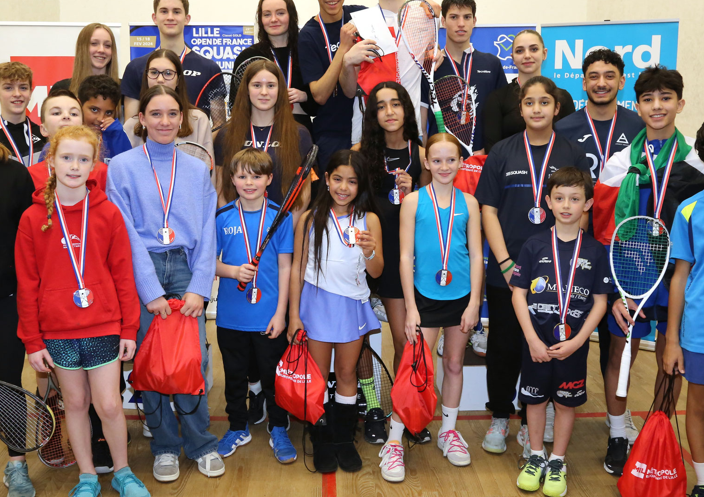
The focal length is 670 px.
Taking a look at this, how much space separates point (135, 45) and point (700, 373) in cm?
534

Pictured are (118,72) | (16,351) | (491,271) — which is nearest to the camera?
(16,351)

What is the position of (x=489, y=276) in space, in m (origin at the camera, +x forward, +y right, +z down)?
(3.37, 0.69, 0.14)

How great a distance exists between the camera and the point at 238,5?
7.85 m

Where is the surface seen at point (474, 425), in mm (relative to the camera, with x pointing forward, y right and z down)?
(3774, 684, 987)

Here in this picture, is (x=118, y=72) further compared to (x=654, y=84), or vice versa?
(x=118, y=72)

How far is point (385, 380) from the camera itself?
3.55m

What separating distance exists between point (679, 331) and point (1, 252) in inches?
109

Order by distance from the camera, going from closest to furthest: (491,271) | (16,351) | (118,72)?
(16,351), (491,271), (118,72)

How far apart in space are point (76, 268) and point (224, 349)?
2.88 feet

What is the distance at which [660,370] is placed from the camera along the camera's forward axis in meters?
3.02

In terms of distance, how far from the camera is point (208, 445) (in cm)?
326

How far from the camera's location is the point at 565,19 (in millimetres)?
8022

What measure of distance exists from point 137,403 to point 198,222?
1.08 m

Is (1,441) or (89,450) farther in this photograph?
(1,441)

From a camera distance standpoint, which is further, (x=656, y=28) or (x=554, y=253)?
(x=656, y=28)

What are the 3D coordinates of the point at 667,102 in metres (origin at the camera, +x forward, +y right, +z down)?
(3.00, 1.41, -0.65)

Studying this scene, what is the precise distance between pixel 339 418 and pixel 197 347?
0.82m

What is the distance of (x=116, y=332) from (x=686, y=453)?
9.21ft

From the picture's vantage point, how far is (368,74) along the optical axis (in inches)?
143

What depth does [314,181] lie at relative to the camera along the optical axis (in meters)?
3.58

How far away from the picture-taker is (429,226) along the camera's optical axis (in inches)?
126

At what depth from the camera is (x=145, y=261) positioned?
2958mm
